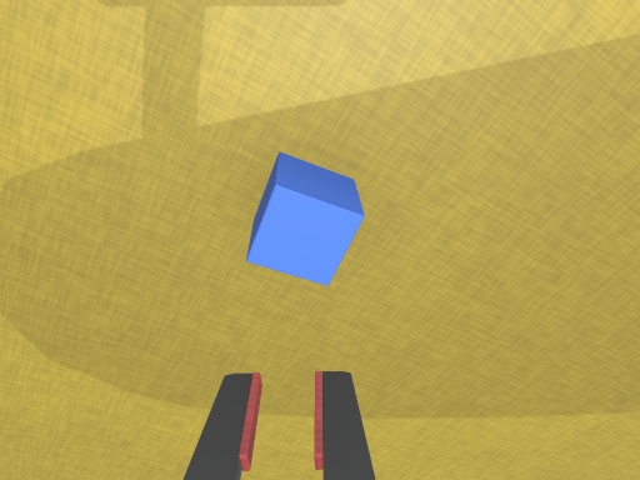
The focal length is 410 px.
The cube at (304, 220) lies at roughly 6 in from the camera.
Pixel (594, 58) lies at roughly 7 in from the camera.
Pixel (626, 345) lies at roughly 10 in from the camera.
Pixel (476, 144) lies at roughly 7 in from the camera.
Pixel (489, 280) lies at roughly 9 in from the camera.
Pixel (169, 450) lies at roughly 12 in from the camera.
